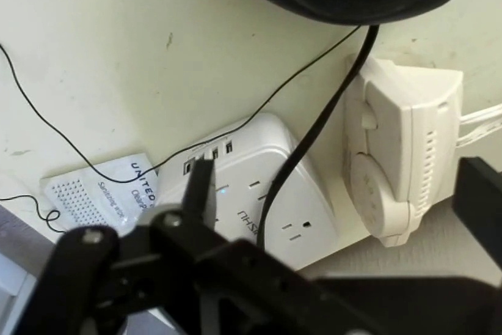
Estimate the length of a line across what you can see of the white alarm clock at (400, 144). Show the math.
Real size ~ 11.4 cm
Endpoints: (391, 246), (407, 66)
Size in pixels = sqrt((407 - 391)**2 + (246 - 66)**2) = 181 px
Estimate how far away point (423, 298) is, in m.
0.09
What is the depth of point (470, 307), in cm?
8.7
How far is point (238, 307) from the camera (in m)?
0.09
